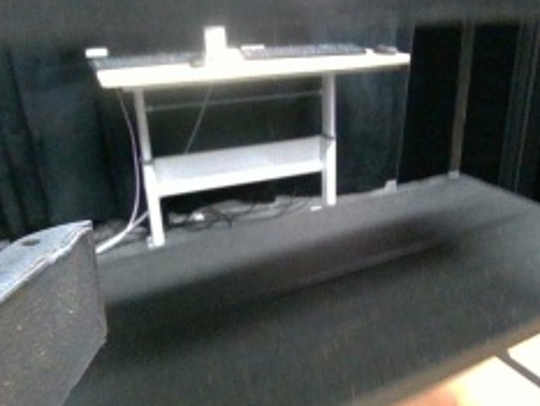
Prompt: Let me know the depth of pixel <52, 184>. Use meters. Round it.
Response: 2.05 meters.

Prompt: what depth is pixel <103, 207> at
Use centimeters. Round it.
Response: 214 centimeters.

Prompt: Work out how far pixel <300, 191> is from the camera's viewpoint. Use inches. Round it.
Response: 83 inches.

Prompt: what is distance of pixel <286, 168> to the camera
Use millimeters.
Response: 1707 millimeters.

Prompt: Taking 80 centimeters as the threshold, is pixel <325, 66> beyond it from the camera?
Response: Yes.

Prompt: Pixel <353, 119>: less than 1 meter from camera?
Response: No.

